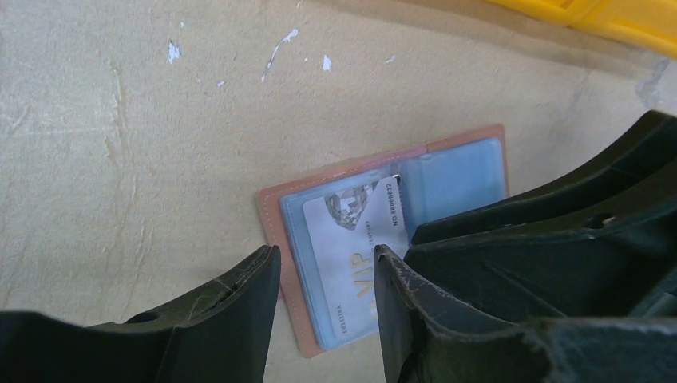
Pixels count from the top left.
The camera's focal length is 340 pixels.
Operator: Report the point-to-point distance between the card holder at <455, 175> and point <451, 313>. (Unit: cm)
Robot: 13.8 centimeters
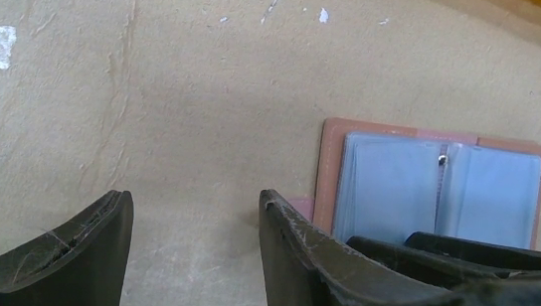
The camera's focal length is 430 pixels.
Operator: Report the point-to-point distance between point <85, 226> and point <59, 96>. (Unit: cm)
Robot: 9.1 centimeters
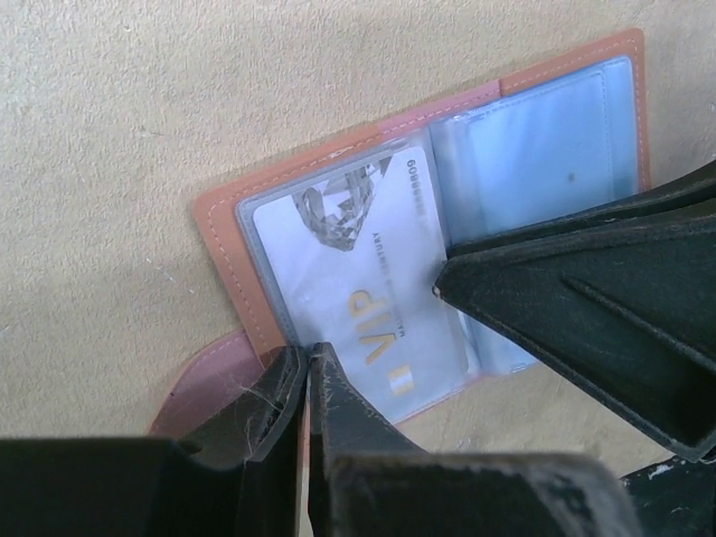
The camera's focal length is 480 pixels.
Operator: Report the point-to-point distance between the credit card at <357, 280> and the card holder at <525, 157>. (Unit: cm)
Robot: 6.8 centimeters
